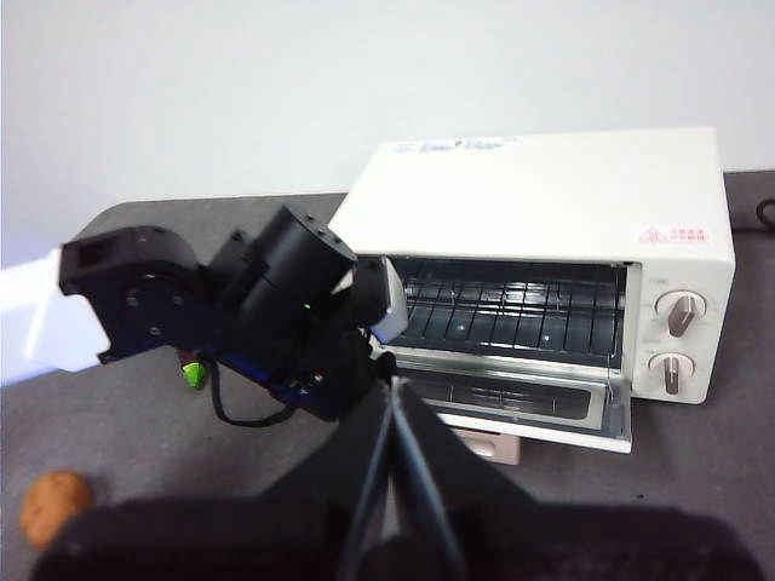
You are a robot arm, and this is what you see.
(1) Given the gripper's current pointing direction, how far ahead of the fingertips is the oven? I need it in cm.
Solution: 41.0 cm
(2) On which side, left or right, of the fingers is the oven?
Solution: Right
